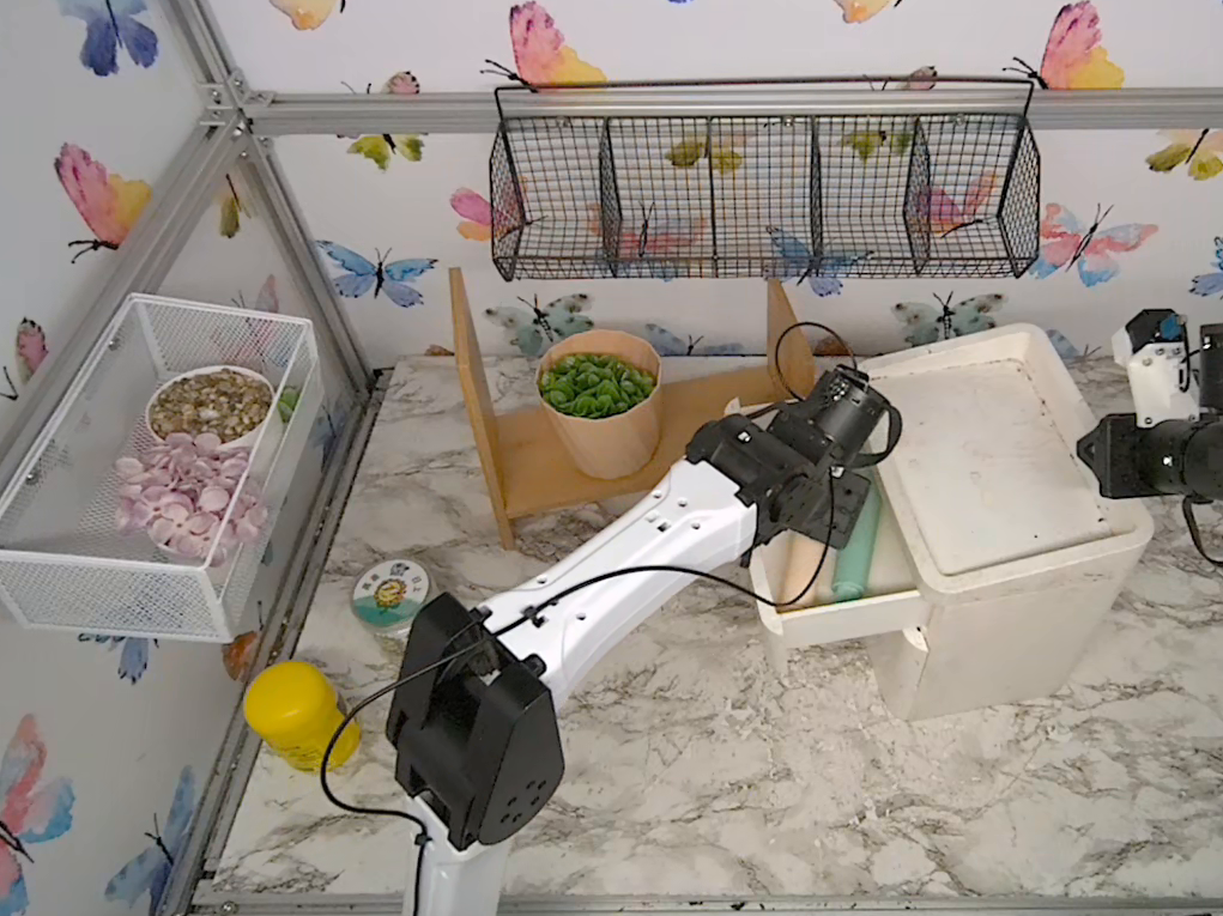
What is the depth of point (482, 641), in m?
0.503
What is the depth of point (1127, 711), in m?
0.930
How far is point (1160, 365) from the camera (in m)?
0.710
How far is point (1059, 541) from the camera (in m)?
0.760
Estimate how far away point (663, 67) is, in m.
0.946
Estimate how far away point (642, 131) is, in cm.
95.3
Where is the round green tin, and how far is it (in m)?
(389, 594), 0.921 m
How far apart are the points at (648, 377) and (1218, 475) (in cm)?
57.7
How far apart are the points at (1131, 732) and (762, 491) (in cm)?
56.9
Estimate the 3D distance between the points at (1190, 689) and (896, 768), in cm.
32.6
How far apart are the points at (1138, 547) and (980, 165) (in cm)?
47.1
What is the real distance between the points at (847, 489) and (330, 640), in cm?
60.9
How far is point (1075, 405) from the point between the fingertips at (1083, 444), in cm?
4.0
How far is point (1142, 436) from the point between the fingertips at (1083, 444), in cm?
10.9
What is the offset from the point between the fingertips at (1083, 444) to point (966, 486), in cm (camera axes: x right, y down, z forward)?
-10.6, 3.8, -0.2
